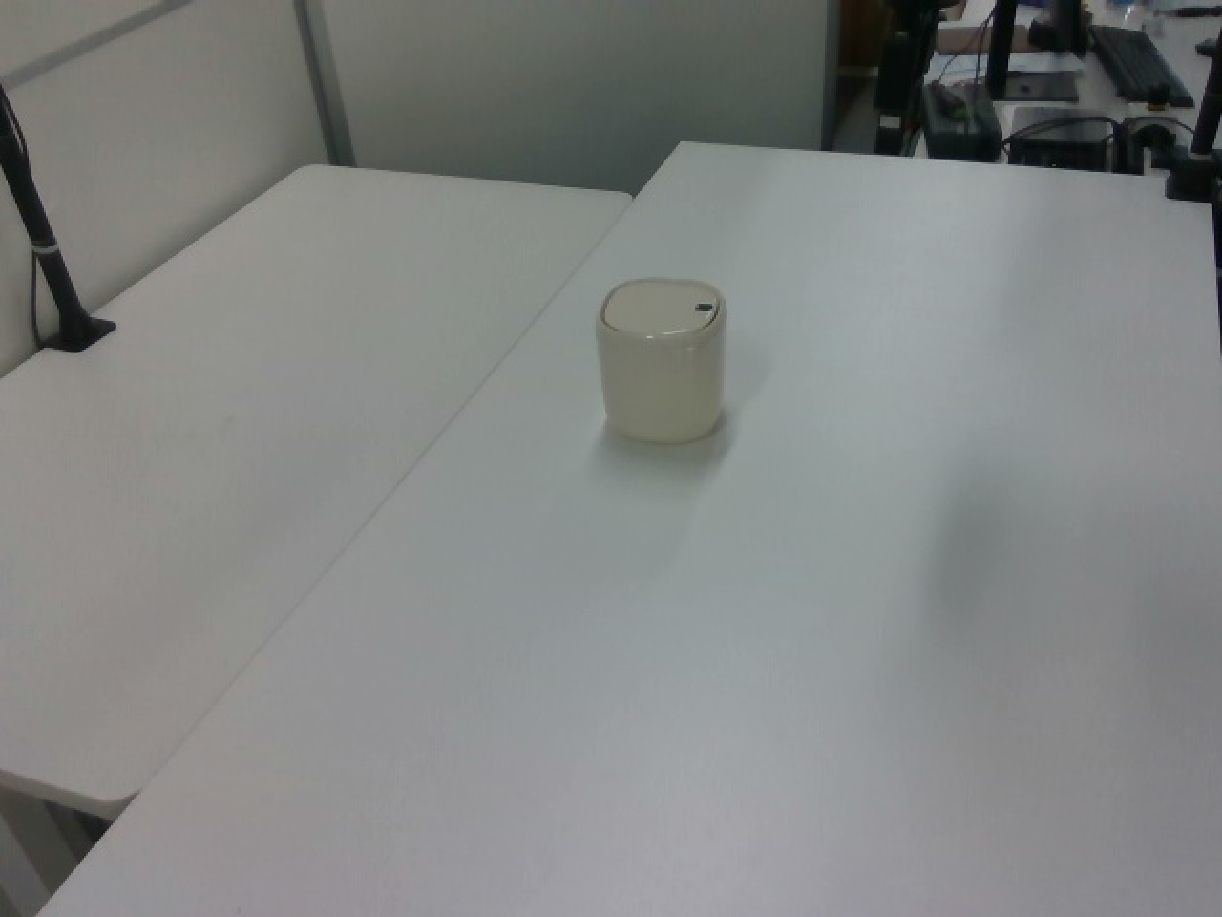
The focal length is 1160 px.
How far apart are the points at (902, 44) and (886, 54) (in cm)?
1.3
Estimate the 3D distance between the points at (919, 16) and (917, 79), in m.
0.048
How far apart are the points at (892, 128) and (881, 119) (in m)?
0.014
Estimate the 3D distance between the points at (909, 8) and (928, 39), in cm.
3.7
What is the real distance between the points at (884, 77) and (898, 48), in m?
0.023
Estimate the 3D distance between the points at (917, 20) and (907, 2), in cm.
1.6
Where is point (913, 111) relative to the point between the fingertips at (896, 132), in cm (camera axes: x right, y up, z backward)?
2.2, 2.6, -2.7
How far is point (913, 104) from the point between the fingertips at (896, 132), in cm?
4.5
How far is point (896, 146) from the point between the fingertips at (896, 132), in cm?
5.2
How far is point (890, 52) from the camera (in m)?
0.910
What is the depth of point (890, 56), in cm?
91.2
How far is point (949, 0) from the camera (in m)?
0.916
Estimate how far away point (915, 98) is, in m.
1.035
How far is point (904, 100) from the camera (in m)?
0.923
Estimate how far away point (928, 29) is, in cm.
96.3
